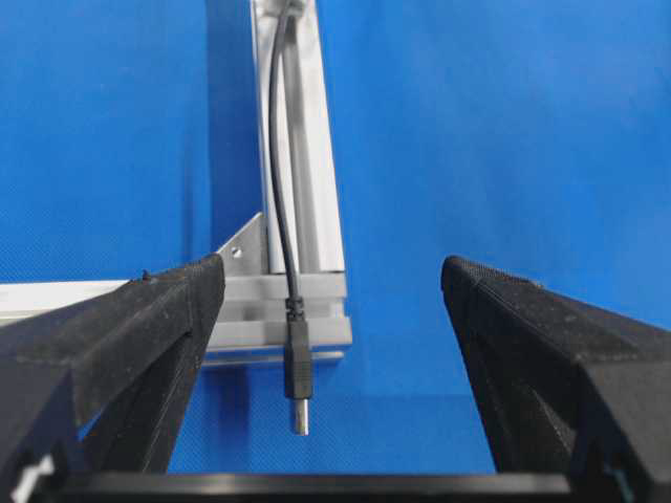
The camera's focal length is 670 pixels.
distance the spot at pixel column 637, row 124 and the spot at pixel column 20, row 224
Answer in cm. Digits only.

31.7

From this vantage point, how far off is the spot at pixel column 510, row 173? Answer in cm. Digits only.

33.5

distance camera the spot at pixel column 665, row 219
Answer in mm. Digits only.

338

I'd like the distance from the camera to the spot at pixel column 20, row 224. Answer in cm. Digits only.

28.1

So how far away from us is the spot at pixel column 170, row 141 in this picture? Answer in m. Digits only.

0.310

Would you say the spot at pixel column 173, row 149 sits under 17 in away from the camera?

yes

